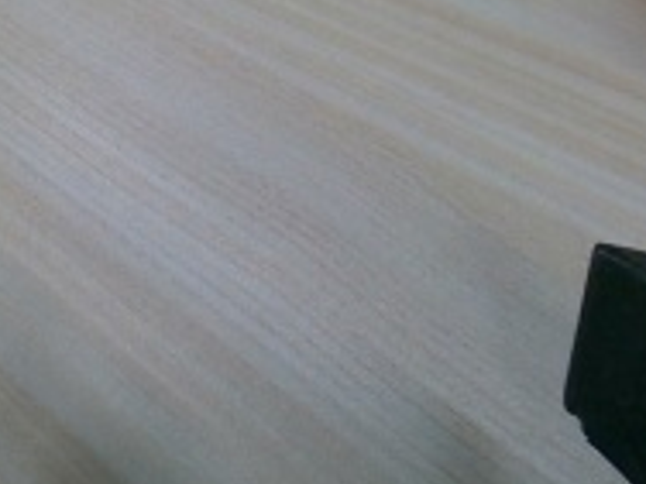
Input: What is the true 3D distance from the spot at x=201, y=286 to the spot at x=77, y=18?
Output: 0.071 metres
Input: distance camera the spot at x=73, y=276
Output: 0.128 metres
Input: In this picture, how far from the camera is the spot at x=201, y=286?
Output: 0.130 metres
Input: Between the spot at x=613, y=15 and the spot at x=420, y=286, which is at greater depth?
Output: the spot at x=613, y=15
Input: depth from camera for the spot at x=77, y=18
Output: 0.157 metres
Input: I'm wondering how far the spot at x=197, y=42 is from the spot at x=613, y=15.
Output: 0.087 metres
